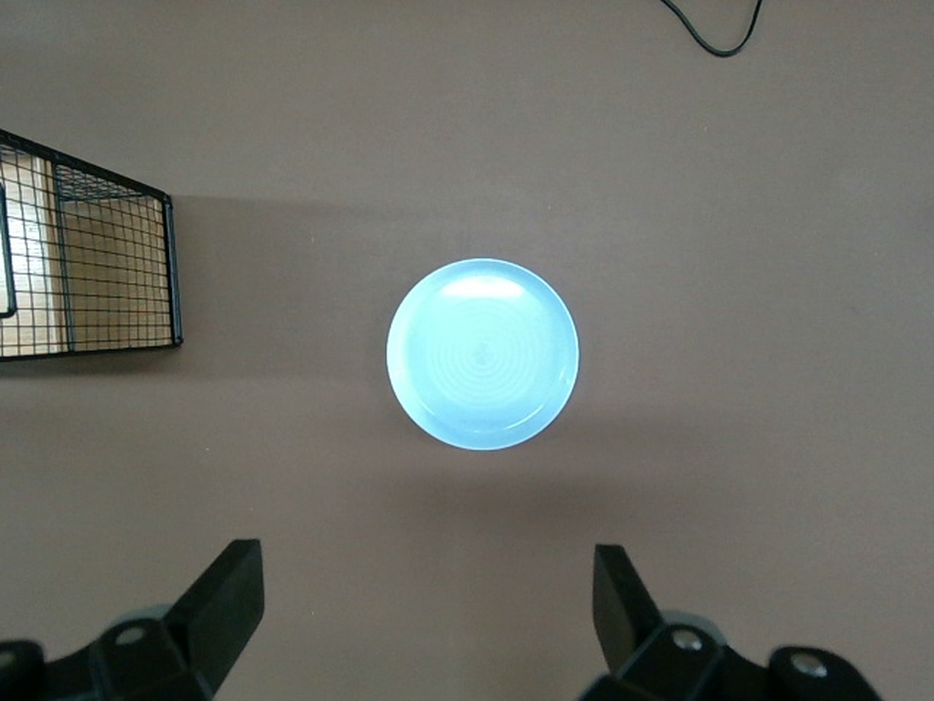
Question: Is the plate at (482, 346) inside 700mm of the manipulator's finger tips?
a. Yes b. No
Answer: a

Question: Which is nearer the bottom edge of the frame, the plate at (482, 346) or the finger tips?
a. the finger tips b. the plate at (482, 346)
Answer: a

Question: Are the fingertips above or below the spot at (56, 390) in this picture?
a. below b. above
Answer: a

